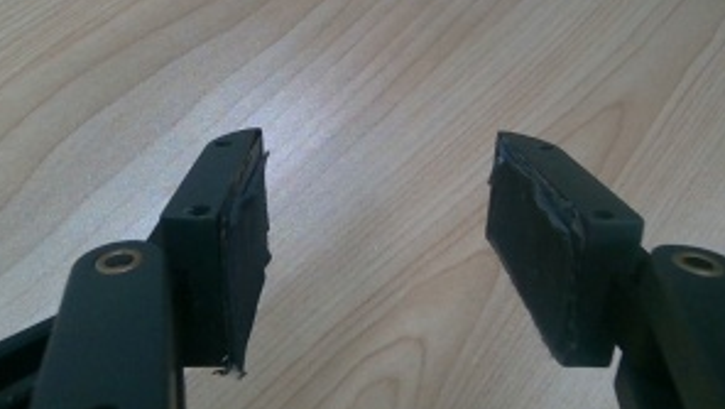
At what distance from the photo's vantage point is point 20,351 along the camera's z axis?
0.070m

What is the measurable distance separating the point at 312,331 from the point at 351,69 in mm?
87

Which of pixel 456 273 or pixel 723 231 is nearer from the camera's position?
pixel 456 273

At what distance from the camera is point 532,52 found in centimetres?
19.6

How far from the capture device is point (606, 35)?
20.5 cm

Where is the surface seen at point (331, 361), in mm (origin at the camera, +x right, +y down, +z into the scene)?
(-9, 44, 151)

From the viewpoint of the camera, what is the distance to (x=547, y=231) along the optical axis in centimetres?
8.9

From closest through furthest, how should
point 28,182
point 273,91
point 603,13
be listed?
point 28,182 → point 273,91 → point 603,13

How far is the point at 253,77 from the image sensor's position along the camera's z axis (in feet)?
0.567

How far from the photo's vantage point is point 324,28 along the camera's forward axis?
0.601ft

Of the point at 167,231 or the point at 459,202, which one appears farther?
the point at 459,202

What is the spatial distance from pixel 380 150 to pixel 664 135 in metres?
0.106

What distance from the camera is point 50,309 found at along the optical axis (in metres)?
0.141

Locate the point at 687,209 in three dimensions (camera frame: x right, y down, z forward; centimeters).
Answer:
(11.2, 0.2, 18.7)

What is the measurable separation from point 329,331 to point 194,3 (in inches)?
4.64

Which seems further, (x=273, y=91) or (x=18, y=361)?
(x=273, y=91)

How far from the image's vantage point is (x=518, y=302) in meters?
0.165

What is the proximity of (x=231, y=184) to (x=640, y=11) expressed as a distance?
19.7 cm

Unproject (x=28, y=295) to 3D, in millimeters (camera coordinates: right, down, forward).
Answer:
(-90, 24, 141)

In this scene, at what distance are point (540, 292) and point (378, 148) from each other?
90mm

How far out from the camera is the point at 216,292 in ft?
0.270

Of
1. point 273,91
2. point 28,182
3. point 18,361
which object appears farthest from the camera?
point 273,91
